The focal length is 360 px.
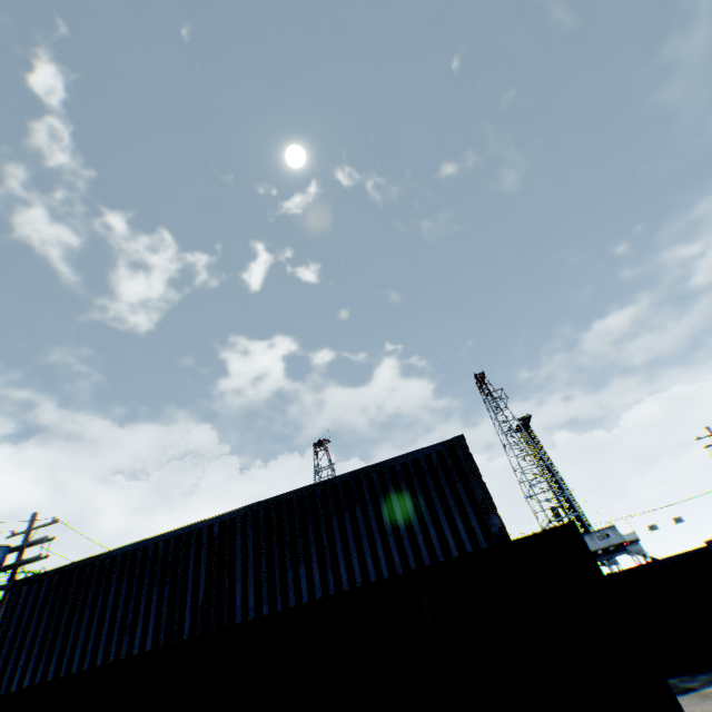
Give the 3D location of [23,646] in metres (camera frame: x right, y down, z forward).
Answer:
(-7.79, 6.82, 8.35)

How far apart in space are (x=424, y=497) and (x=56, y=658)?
9024mm

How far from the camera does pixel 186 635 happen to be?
7.58m

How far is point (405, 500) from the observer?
8.06 meters

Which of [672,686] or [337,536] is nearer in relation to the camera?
[337,536]

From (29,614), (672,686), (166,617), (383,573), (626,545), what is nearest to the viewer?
(383,573)

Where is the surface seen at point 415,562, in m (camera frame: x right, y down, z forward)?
(1.22, 4.23, 7.29)

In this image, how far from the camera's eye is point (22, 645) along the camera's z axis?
8375 millimetres

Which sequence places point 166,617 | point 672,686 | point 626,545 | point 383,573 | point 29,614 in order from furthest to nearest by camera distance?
point 626,545, point 672,686, point 29,614, point 166,617, point 383,573

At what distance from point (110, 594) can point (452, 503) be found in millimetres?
8396

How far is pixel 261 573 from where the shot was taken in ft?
26.0

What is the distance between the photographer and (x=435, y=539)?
7.45 m

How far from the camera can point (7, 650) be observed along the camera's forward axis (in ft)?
27.5

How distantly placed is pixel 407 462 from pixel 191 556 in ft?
18.6

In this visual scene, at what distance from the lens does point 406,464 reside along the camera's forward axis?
856cm

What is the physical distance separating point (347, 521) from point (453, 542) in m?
2.33

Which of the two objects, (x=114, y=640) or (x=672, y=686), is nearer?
(x=114, y=640)

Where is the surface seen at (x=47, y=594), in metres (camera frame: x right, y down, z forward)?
(-7.78, 6.02, 8.98)

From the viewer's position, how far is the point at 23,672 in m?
8.02

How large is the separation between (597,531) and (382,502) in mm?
45106

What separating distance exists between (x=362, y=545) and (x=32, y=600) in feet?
28.2

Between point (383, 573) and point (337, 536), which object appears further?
point (337, 536)

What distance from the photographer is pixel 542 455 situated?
1987 inches
